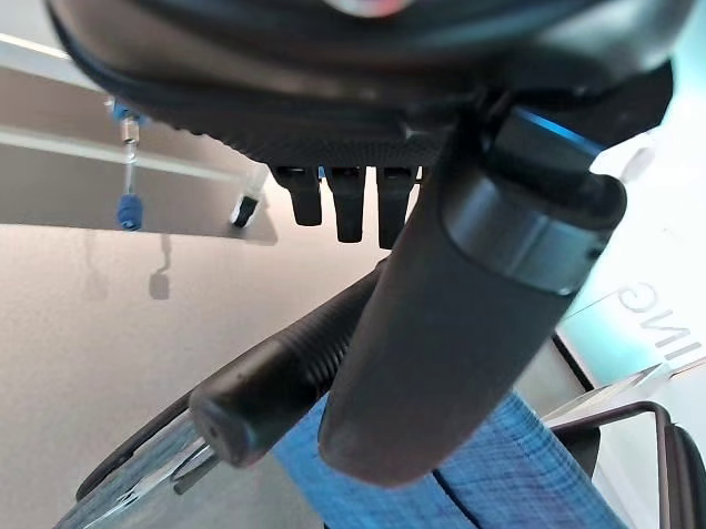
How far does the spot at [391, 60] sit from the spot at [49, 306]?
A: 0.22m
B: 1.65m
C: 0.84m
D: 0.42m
C

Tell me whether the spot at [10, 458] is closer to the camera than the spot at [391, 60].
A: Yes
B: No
B

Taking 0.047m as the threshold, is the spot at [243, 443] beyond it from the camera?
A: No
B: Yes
B

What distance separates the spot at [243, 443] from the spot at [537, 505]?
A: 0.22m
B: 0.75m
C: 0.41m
A

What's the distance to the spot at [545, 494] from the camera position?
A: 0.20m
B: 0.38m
A

